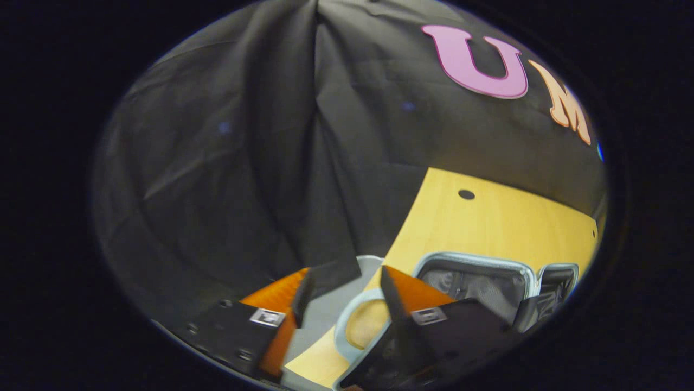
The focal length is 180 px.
Input: Give me the depth of the pale blue suitcase seen at 467,258.
Output: About 7.8 inches.
Input: What depth would a depth sensor at the camera report for the wooden table seen at 488,222?
Output: About 12.4 inches.
Input: Compare the depth of point 367,294 and point 387,234. Which is farther?
Output: Point 387,234.
Input: Need the closer of point 379,133 and point 350,296 to the camera.
Output: Point 379,133.
